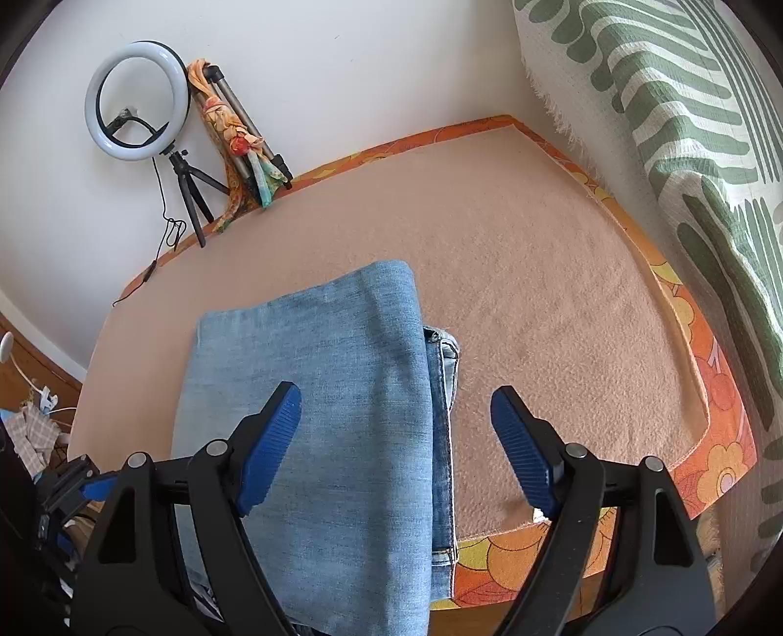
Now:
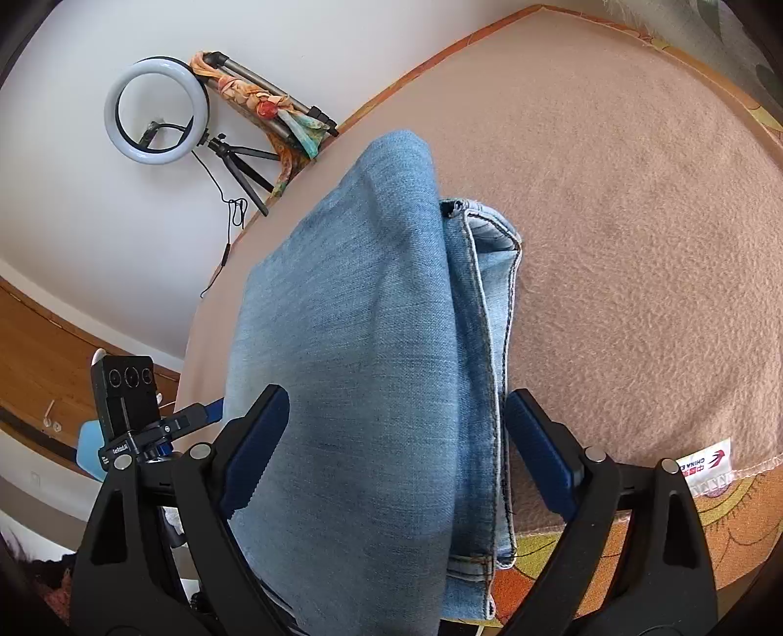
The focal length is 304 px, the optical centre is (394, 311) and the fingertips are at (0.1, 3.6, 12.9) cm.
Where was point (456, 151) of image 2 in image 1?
[412, 259]
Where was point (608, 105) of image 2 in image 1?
[541, 252]
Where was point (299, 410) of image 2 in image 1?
[303, 461]
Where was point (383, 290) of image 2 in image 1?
[386, 387]
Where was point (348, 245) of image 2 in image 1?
[345, 341]
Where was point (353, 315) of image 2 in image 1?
[355, 398]
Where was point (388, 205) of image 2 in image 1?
[390, 326]
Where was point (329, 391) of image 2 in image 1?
[336, 449]
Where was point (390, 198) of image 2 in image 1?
[393, 322]
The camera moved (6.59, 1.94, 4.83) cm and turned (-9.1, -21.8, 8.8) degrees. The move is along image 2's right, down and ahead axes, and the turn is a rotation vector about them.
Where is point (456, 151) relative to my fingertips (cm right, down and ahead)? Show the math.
In image 1: (412, 259)
Lens distortion: too large to triangulate
Estimated depth ~ 21.4 cm
Right of the camera ~ 4.9 cm
Down from the camera ~ -12.7 cm
From the fingertips = (right, down, depth) - fingertips = (4.9, -12.7, 21.4) - (0.1, 3.6, 12.9) = (4.8, -16.3, 8.5) cm
Between the fingers? no
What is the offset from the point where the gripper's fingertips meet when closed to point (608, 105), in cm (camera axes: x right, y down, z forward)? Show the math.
In image 1: (541, 252)
Lens distortion: too large to triangulate
Estimated depth ~ 12.8 cm
Right of the camera ~ 14.4 cm
Down from the camera ~ -13.8 cm
From the fingertips = (right, down, depth) - fingertips = (14.4, -13.8, 12.8) - (0.1, 3.6, 12.9) = (14.3, -17.4, -0.1) cm
Between the fingers? no
